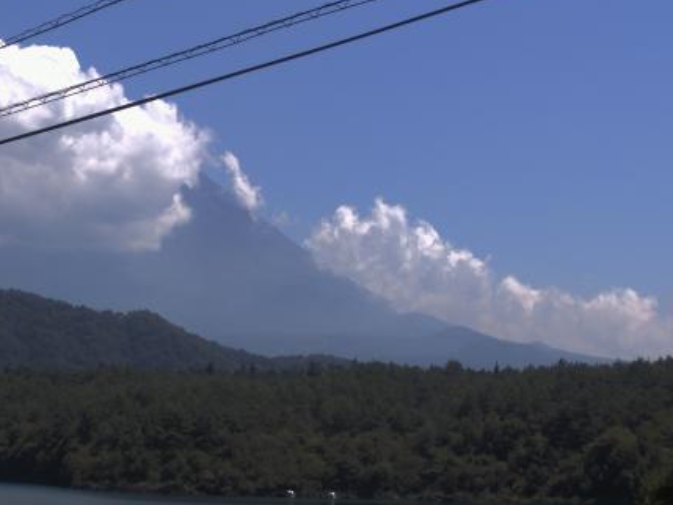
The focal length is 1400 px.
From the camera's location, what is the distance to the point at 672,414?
263ft

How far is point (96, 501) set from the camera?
260ft

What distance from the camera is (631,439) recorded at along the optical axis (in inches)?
3068

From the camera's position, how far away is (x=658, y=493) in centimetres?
3338

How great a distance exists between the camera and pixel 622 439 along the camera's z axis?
77836 millimetres

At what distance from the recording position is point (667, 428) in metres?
76.7
